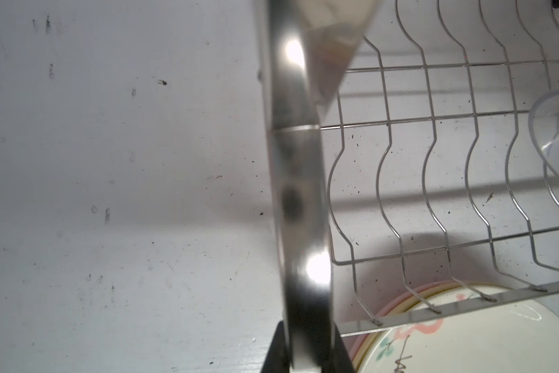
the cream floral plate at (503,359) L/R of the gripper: right
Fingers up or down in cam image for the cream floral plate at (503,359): down
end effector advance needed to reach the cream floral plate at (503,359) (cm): 4.5
